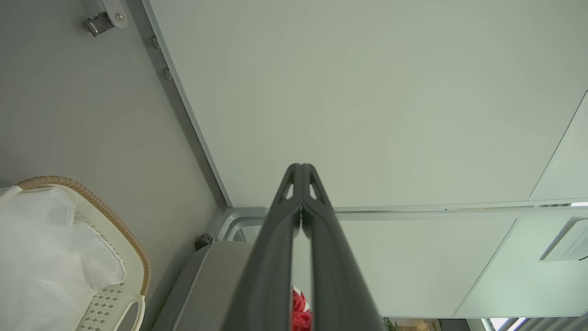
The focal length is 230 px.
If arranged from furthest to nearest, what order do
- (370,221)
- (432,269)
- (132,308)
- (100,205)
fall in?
(432,269)
(370,221)
(132,308)
(100,205)

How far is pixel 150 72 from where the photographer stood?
2.311 ft

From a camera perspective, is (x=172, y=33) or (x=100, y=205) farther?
(x=172, y=33)

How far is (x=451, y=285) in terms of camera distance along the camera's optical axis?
44.28 inches

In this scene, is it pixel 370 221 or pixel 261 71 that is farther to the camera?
pixel 370 221

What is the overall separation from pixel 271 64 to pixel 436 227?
0.890 metres

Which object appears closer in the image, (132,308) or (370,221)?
(132,308)

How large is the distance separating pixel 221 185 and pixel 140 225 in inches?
13.72

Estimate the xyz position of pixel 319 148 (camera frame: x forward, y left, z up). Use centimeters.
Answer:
(78.9, -8.6, 9.0)

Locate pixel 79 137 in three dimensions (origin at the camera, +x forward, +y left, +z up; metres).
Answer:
(0.479, 0.487, 0.082)

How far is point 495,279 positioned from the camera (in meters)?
1.061

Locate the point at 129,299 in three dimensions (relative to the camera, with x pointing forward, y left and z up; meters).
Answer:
(0.425, 0.331, -0.250)

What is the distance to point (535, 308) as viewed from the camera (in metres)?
1.168

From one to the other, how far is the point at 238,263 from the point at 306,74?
620mm

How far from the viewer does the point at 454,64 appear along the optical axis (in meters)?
0.581

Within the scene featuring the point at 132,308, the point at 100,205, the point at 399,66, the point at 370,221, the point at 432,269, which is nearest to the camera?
the point at 100,205

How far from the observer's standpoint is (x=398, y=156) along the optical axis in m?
0.768

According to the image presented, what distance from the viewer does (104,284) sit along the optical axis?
0.418 m

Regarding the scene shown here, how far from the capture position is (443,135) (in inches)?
27.59

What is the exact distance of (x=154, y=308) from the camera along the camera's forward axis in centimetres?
63.3

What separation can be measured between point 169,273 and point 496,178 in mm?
1168

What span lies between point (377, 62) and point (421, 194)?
52.0cm

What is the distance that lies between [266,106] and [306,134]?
162 millimetres
